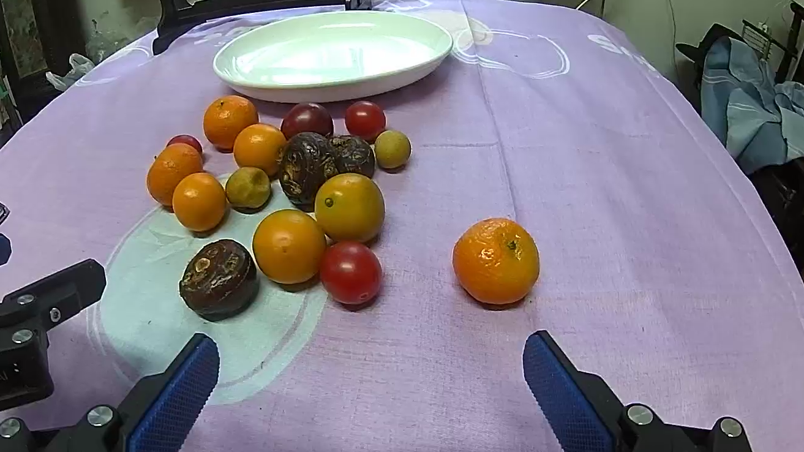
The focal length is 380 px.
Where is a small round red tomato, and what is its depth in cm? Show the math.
Position in the image: (351, 275)
Endpoints: (351, 241), (351, 305)
Span in the image = 305 - 241 = 64 px
Actual span ~ 3.0 cm
Depth = focal length * actual span / span in the image = 380 * 3.0 / 64 = 17.8 cm
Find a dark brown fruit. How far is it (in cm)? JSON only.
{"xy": [218, 283], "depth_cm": 17.1}
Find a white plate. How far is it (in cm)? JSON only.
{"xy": [331, 56], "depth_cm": 40.0}
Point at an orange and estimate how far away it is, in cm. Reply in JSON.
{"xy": [494, 258], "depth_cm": 16.7}
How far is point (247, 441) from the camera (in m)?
0.137
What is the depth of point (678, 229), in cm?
19.9
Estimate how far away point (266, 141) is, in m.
0.239
